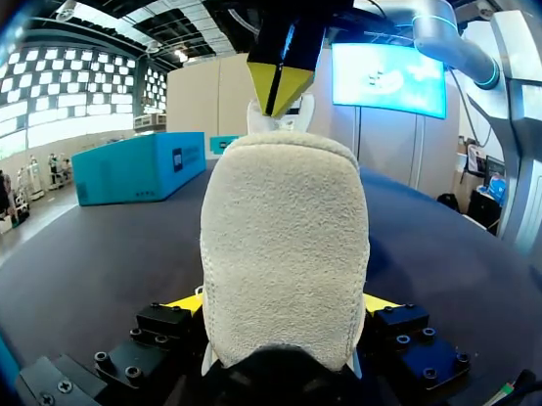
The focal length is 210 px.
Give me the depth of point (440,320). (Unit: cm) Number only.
10.4
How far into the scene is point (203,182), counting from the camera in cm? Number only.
53.8
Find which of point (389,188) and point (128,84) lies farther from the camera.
point (128,84)
